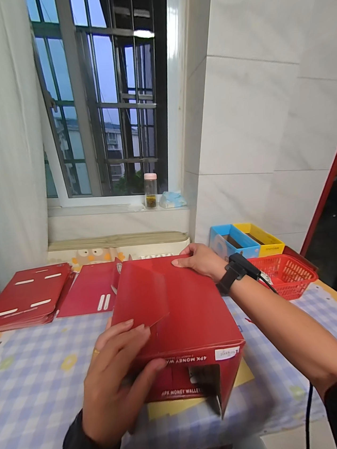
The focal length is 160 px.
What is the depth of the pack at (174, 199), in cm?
90.1
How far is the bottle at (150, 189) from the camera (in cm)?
87.2
